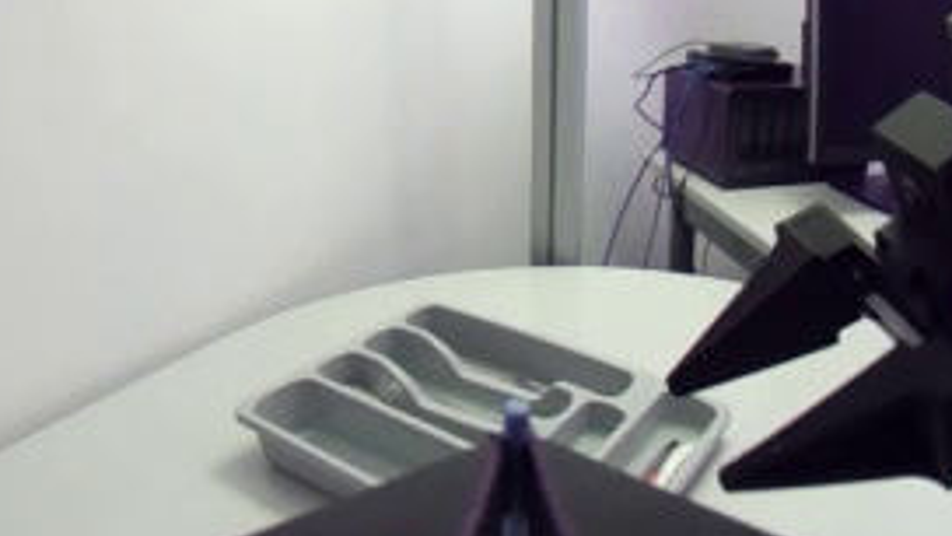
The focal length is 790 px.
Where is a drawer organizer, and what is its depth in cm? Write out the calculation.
Pixel: (348, 432)
Opposite edges: (242, 404), (669, 395)
Span in pixels = √((669 − 242)² + (404 − 395)²) = 427 px
True span ≈ 38.9 cm
Depth = focal length × true span ÷ span in pixels = 790 × 38.9 ÷ 427 = 72.0 cm
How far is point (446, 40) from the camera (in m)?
1.19
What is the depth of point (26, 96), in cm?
66.2
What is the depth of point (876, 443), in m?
0.24
